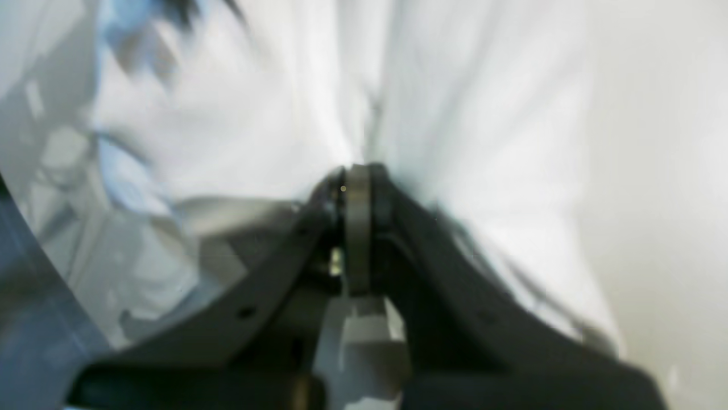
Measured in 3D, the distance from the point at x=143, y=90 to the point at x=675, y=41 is 20.3 centimeters.
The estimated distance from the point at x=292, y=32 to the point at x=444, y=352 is 12.4 centimeters.
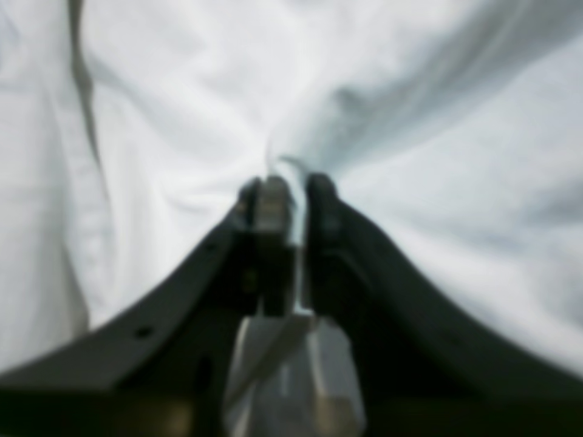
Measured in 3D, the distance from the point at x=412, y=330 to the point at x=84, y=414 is 4.9 centimeters.
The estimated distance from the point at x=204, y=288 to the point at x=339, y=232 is 3.7 centimeters.
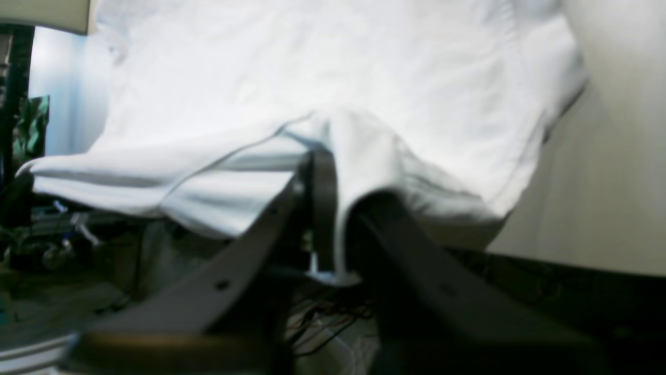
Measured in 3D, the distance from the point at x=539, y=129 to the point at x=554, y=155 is 1.8 centimeters.
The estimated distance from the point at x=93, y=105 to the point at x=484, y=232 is 74.9 centimeters.
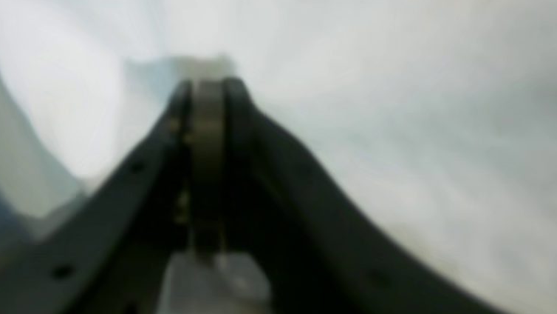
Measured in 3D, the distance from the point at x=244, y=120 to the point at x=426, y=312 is 5.4 centimeters.
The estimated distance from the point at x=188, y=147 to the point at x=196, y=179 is 0.8 centimeters.
